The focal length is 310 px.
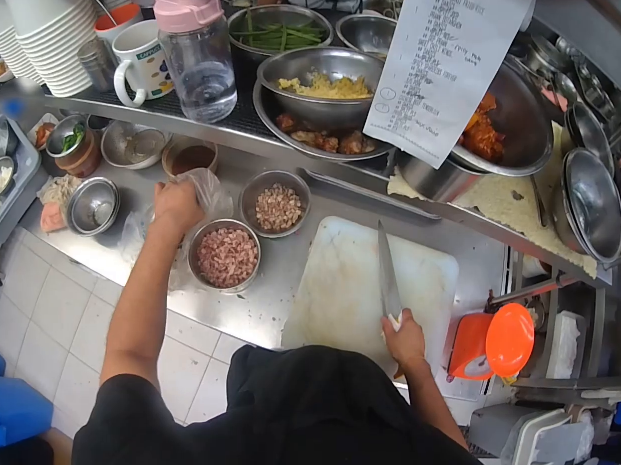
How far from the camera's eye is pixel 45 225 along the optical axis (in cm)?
66.8

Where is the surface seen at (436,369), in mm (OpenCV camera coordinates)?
(330, 344, 679)

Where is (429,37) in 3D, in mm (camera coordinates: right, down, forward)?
(85, -131, 167)

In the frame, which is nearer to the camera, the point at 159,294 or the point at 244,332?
the point at 159,294

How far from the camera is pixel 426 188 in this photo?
35.7 centimetres

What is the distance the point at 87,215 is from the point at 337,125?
742 millimetres

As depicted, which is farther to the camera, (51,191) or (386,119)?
(51,191)

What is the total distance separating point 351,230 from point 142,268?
490mm

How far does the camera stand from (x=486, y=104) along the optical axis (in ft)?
0.916

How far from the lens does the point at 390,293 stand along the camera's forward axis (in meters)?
0.696

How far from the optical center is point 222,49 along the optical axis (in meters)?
0.291

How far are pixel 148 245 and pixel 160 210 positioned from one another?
0.256 ft

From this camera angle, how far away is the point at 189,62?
13.32 inches

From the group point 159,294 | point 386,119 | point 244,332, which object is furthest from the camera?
point 244,332

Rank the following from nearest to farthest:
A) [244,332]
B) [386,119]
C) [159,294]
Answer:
[386,119], [159,294], [244,332]

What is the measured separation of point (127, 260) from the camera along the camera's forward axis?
1.950ft

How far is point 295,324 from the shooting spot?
67.7cm

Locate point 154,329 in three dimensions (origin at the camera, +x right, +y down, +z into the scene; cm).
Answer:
(-23.9, 15.4, 41.8)

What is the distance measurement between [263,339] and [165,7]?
656 millimetres

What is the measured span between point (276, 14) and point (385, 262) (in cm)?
57.1

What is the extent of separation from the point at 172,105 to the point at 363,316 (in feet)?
1.894

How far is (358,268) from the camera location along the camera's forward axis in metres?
0.725
